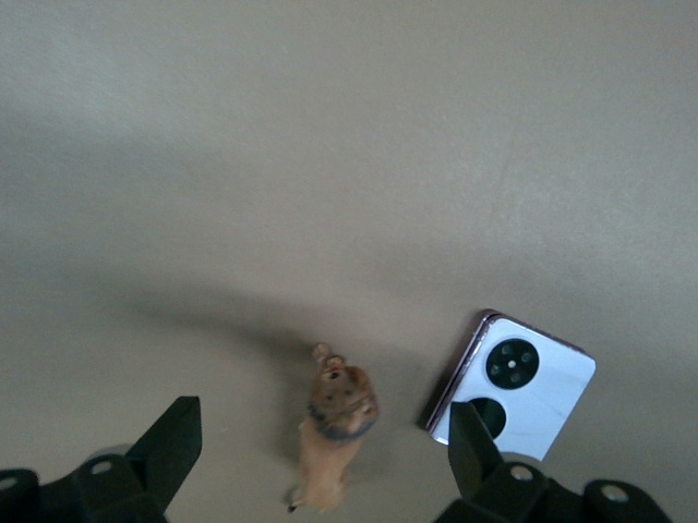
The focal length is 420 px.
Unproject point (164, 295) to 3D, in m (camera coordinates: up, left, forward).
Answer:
(-0.017, 0.106, 0.236)

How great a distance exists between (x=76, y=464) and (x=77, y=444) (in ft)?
0.045

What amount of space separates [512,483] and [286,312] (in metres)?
0.163

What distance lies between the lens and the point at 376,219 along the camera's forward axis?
23.5cm

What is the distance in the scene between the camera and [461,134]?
229 millimetres

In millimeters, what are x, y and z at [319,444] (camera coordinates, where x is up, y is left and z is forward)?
(-87, 16, 205)

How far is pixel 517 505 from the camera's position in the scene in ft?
0.304

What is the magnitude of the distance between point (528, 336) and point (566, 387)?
0.042m

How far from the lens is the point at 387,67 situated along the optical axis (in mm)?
220

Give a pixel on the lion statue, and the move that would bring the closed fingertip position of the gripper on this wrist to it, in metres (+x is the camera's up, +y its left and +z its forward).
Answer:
(339, 405), offset (-0.002, -0.004, 0.030)

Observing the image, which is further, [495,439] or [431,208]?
[495,439]

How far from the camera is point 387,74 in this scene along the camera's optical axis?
0.220m

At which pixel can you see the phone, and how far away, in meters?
[522, 382], 0.247 meters

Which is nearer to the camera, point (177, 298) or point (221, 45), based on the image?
point (221, 45)

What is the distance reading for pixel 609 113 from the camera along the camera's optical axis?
0.231m

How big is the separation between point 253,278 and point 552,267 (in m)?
0.173

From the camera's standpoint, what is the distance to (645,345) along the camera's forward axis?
0.260 m

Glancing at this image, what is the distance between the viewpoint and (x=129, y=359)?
0.242 m
